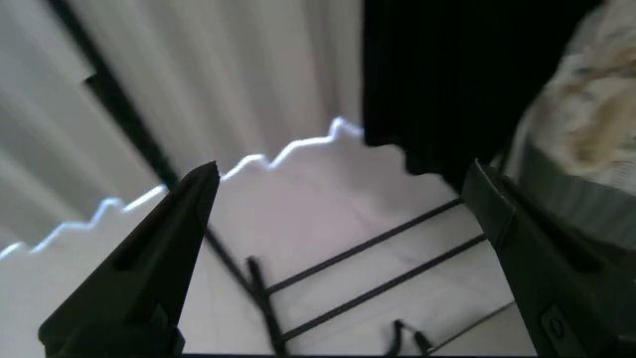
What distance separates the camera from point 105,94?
356 millimetres

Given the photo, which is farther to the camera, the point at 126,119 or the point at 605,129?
the point at 605,129

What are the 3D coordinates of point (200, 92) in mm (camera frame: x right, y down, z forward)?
(-310, -233, 868)

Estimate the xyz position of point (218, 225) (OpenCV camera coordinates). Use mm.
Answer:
(-327, 153, 1086)

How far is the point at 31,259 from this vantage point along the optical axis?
1024 millimetres

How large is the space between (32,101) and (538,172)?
1.177 m

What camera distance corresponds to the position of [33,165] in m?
0.829

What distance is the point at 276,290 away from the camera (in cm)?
91.0

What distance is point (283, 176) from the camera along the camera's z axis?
45.60 inches

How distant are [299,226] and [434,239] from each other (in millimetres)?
415

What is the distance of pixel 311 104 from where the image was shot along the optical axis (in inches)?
39.03

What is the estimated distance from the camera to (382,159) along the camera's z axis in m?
1.172

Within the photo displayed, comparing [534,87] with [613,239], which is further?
[613,239]

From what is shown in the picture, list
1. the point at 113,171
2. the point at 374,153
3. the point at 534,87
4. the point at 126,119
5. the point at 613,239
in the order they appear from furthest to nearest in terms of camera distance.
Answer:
the point at 374,153, the point at 113,171, the point at 613,239, the point at 534,87, the point at 126,119

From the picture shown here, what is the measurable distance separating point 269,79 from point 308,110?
0.537ft

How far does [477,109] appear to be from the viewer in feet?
1.858

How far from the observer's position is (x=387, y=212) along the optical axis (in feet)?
3.408

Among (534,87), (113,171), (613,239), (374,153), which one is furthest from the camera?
(374,153)

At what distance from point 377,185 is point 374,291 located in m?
0.371

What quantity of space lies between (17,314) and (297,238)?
835mm

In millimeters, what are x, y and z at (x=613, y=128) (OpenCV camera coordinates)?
(511, -87, 551)

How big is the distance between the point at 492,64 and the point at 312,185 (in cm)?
73.0

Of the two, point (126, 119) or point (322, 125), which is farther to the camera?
point (322, 125)
